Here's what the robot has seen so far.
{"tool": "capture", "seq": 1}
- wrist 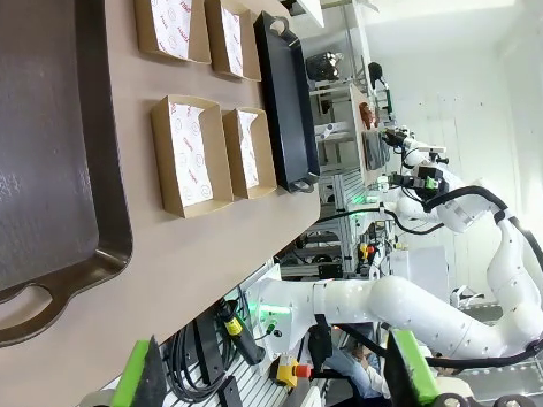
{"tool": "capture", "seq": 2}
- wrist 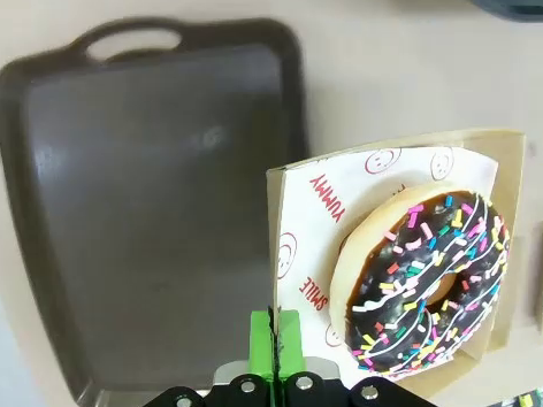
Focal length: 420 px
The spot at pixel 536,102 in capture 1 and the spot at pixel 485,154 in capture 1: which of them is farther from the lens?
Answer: the spot at pixel 485,154 in capture 1
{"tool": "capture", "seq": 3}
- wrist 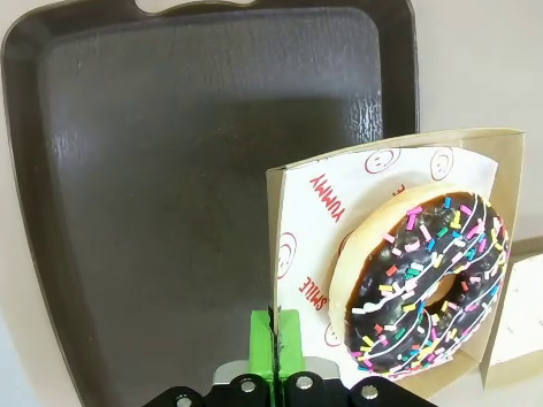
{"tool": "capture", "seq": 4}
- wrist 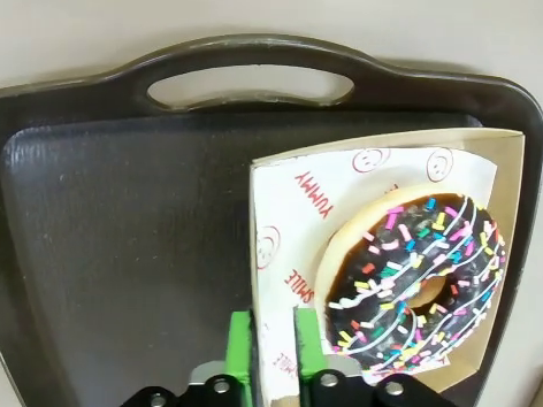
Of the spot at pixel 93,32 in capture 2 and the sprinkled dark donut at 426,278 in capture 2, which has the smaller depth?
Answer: the sprinkled dark donut at 426,278 in capture 2
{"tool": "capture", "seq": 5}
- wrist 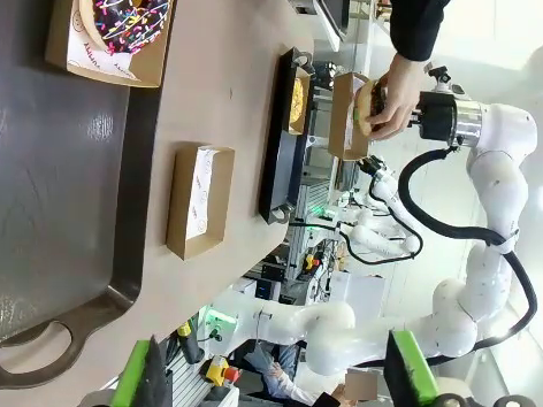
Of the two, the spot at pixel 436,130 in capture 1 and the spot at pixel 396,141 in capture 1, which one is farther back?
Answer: the spot at pixel 436,130 in capture 1
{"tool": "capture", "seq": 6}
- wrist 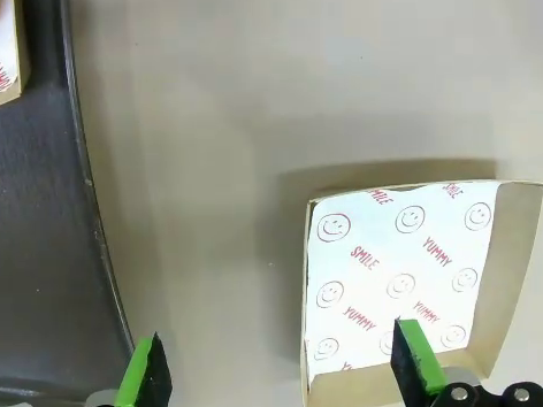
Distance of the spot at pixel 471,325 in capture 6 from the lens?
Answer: 0.26 m
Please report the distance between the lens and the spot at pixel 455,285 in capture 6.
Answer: 0.24 m
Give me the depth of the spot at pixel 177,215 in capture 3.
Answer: 0.30 m
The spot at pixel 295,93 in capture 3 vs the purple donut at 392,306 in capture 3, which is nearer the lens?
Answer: the purple donut at 392,306 in capture 3
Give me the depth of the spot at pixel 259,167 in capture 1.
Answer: 0.76 m
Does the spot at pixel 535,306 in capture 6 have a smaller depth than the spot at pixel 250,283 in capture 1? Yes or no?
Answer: yes
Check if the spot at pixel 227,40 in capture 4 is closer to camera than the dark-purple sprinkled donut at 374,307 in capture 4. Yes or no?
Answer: yes
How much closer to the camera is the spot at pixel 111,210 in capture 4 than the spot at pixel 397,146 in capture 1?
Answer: 2.54 m
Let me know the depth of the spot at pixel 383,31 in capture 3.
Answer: 0.27 m
